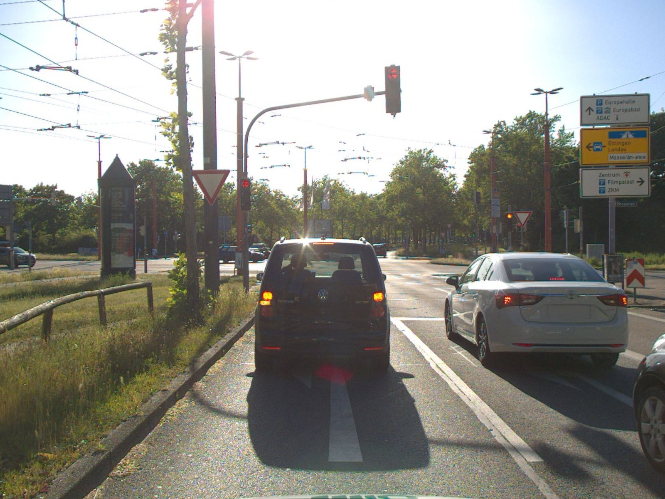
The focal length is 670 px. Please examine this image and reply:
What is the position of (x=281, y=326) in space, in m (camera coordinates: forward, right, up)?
(7.89, -0.60, -0.87)

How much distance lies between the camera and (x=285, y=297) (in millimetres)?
7999

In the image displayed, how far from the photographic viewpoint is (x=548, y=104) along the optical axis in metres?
50.8

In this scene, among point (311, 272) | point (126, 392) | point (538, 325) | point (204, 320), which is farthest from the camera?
point (204, 320)

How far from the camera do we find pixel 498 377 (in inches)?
320

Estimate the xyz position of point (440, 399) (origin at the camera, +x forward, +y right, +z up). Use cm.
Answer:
(693, 111, -147)

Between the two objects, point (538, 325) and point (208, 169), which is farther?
point (208, 169)

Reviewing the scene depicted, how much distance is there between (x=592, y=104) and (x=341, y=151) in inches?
667

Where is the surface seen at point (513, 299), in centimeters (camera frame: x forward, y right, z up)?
(837, 225, -59)

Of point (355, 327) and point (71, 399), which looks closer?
point (71, 399)

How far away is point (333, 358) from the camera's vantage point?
887 centimetres

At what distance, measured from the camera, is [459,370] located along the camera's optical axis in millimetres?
8469

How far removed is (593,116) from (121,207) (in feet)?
64.5

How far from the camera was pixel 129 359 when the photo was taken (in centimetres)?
755

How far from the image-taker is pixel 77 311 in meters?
15.1

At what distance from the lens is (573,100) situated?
22.4 m

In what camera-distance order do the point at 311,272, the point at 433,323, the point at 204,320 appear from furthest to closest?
the point at 433,323 > the point at 204,320 > the point at 311,272

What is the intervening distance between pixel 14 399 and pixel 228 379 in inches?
113

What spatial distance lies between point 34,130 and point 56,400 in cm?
1895

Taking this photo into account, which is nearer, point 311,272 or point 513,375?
point 513,375

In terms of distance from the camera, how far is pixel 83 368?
22.0ft

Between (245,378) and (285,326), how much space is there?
756mm

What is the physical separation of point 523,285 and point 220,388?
3877 mm
